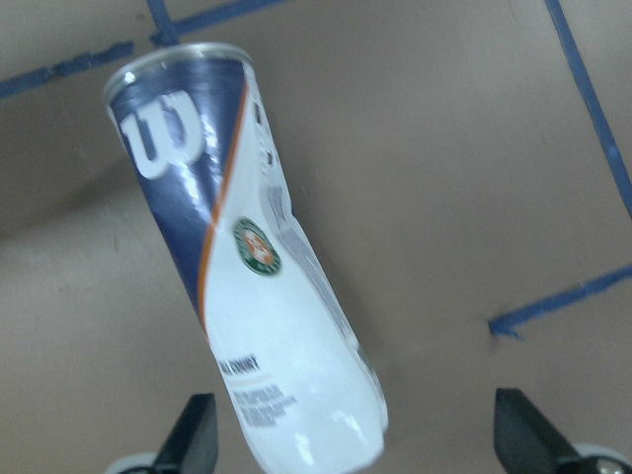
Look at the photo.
Q: Estimate the left/right move needed to align the gripper with the can at (185, 106). Answer in inches. Format: JSON Use signs: + is right.
A: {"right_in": -2.7}
Q: depth of the can at (185, 106)
Answer in inches. Format: JSON
A: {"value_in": 7.5}
Q: From the gripper's perspective, how far above or below its aim is the can at (185, 106)? Answer in inches. Format: JSON Count up as positive.
A: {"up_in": 4.3}
